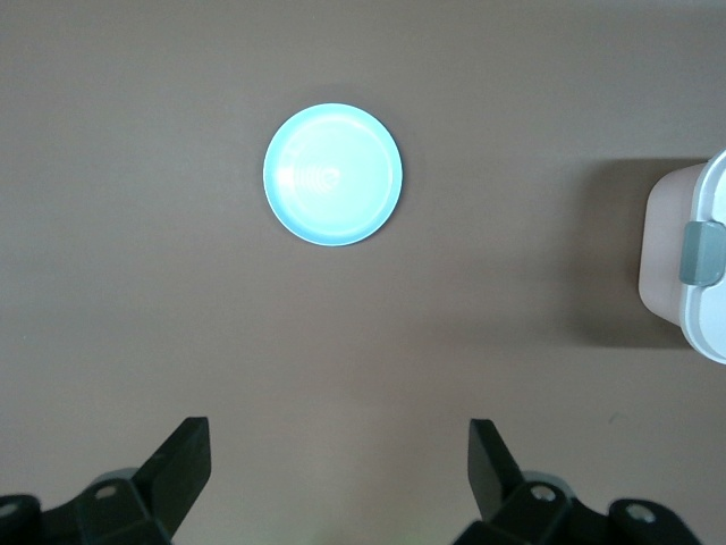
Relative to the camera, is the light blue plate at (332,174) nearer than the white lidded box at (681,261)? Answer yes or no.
no

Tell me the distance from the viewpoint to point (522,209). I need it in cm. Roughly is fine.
Roughly 59 centimeters from the viewpoint.

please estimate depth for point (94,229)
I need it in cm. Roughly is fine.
It's about 62 centimeters away.

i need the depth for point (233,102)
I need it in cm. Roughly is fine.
59 centimeters from the camera.

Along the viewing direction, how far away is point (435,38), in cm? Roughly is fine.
It's about 57 centimeters away.

